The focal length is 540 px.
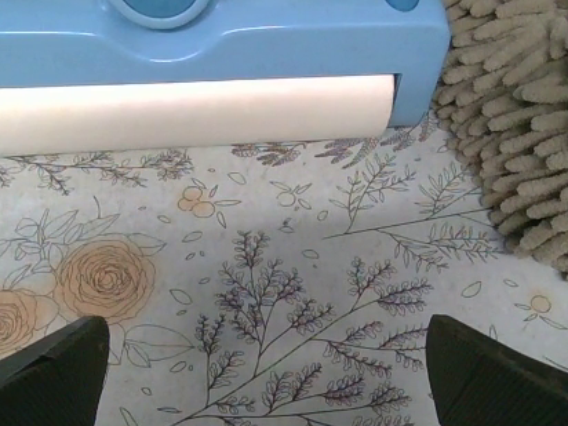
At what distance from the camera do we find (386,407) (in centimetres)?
19.4

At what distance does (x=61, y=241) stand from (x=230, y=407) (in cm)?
9.5

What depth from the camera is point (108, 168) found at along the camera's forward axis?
23.5cm

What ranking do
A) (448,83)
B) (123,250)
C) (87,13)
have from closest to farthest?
1. (87,13)
2. (123,250)
3. (448,83)

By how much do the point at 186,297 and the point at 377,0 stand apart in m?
0.137

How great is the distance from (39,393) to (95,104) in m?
0.137

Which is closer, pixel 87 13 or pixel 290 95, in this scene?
pixel 87 13

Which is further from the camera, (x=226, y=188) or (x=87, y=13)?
(x=226, y=188)

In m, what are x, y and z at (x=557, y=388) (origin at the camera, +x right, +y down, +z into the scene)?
(0.046, 0.029, 0.089)

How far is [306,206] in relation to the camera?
239 millimetres

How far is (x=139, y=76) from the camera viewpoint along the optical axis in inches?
8.14

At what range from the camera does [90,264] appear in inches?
8.24

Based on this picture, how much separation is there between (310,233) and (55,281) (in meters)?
0.105

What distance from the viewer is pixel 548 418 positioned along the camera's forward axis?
0.270 feet

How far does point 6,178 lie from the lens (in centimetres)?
22.6

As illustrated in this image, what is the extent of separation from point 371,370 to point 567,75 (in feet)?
0.469

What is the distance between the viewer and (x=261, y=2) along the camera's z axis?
0.672ft

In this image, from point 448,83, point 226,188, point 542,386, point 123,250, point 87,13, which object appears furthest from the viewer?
point 448,83

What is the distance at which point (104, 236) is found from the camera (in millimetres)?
217

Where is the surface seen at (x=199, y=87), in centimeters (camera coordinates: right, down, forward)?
(-3.3, -4.9, 21.4)

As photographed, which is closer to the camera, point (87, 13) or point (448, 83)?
point (87, 13)

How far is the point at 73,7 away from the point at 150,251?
0.308 feet

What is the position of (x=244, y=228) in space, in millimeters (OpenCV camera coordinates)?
(-17, 7, 228)
